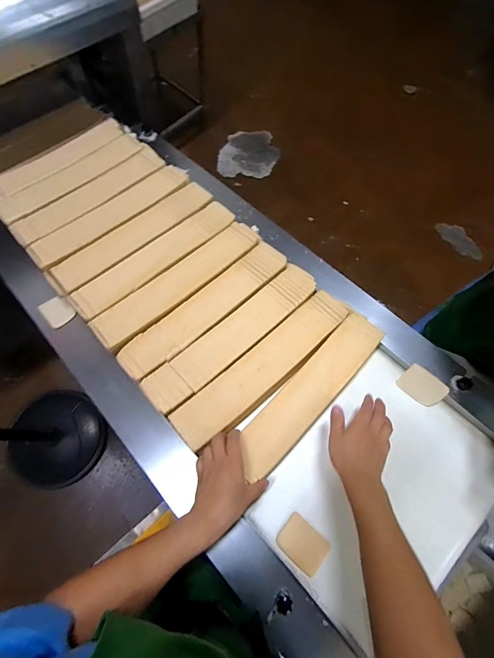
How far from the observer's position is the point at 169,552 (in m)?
0.40

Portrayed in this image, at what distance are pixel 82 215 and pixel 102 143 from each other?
0.25 meters

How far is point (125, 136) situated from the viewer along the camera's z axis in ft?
2.89

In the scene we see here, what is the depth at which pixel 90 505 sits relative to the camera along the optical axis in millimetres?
1381

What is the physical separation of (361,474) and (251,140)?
225.1cm

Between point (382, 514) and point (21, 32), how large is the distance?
3.462 ft

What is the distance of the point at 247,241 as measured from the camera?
722 mm

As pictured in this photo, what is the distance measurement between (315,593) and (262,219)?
0.73m

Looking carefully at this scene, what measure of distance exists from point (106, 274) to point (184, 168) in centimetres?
40.1

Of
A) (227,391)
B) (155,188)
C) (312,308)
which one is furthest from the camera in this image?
(155,188)

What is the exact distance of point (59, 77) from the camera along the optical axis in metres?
0.93

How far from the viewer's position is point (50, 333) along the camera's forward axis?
66.6 cm

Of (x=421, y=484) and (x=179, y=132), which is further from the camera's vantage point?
(x=179, y=132)

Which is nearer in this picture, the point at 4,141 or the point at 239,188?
the point at 4,141

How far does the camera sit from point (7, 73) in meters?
0.69

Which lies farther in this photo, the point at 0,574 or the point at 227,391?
the point at 0,574

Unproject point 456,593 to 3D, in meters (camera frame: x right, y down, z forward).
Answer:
(0.771, 0.977, 1.221)

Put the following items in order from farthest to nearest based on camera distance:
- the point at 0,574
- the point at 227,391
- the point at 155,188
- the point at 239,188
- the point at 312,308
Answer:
the point at 239,188, the point at 0,574, the point at 155,188, the point at 312,308, the point at 227,391

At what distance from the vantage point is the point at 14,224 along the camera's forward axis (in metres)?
0.74

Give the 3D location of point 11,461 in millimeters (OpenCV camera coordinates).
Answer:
(-982, 554, 1377)

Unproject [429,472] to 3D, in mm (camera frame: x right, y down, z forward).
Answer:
(332, 262, 602)

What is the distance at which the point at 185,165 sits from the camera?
0.90 m

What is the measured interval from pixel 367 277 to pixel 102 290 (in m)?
1.56
